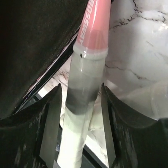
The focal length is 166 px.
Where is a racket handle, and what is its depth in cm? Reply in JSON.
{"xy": [89, 58], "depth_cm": 11.1}
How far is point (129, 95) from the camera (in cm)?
13.6
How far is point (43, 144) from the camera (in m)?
0.083
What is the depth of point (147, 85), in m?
0.135
